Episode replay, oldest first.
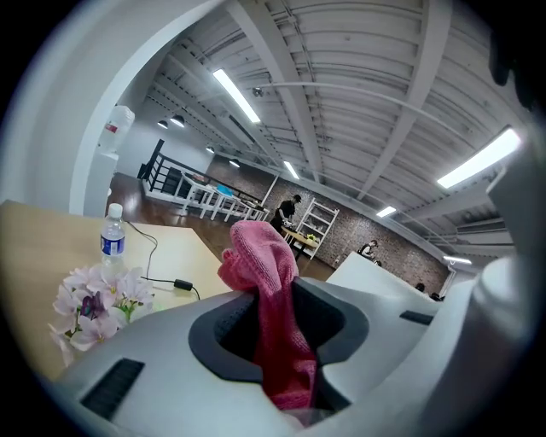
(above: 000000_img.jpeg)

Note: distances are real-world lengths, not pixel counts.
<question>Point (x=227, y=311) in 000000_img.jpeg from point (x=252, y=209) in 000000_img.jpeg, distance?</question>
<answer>12.4 ft</answer>
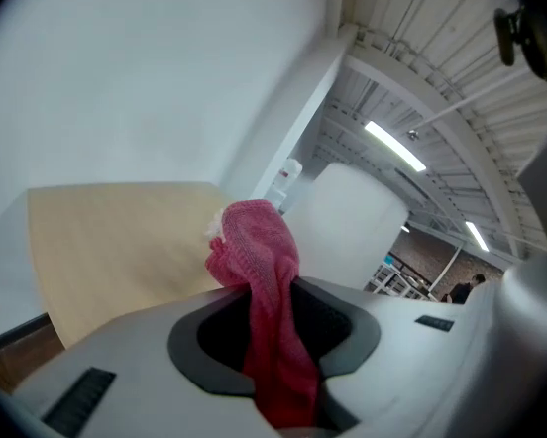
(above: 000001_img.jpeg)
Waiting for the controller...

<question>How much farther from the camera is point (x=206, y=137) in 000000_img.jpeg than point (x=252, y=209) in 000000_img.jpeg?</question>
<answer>3.1 ft</answer>
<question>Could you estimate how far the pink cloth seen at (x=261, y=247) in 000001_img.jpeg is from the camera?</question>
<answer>0.3 ft</answer>
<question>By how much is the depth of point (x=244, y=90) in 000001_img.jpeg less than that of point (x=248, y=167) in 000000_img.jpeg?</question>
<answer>16.2 ft</answer>
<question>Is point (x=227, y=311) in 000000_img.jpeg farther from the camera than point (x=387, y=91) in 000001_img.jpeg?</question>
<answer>no</answer>
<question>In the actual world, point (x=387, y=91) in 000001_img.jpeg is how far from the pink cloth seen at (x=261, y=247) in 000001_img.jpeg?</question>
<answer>10.3 ft</answer>
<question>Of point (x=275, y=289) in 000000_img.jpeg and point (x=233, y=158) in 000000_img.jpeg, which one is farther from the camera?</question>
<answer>point (x=233, y=158) in 000000_img.jpeg</answer>
